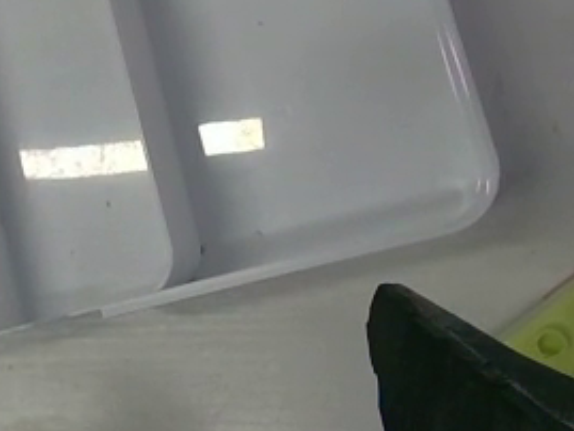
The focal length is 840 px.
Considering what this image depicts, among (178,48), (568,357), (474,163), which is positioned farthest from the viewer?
(178,48)

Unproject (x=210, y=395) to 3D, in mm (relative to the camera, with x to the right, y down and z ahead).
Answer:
(-29, 67, 314)

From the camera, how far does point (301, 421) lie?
308 mm

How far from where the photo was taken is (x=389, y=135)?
0.987 feet

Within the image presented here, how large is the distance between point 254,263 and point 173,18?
9.7cm

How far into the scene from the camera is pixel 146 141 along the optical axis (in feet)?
0.991

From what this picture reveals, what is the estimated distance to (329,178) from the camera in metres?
0.304

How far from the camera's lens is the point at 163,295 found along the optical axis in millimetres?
276

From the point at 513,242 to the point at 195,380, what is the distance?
0.404 feet

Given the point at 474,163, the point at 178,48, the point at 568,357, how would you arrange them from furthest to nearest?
the point at 178,48
the point at 474,163
the point at 568,357

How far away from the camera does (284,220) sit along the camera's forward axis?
12.08 inches

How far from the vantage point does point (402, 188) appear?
0.984ft

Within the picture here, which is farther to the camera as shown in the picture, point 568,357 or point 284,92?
point 284,92

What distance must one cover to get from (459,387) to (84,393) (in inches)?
9.44

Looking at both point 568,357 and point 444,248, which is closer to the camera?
point 568,357

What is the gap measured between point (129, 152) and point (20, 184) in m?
0.048

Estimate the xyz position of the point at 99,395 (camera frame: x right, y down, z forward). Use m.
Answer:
(-0.073, 0.070, 0.322)

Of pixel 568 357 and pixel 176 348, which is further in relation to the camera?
pixel 176 348

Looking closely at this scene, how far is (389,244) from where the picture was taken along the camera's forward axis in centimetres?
28.3

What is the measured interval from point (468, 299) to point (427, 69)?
0.080 meters

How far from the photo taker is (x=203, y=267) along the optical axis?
1.015 ft

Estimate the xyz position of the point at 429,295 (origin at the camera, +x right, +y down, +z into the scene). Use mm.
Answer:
(48, 27, 300)

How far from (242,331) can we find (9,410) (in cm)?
10.3
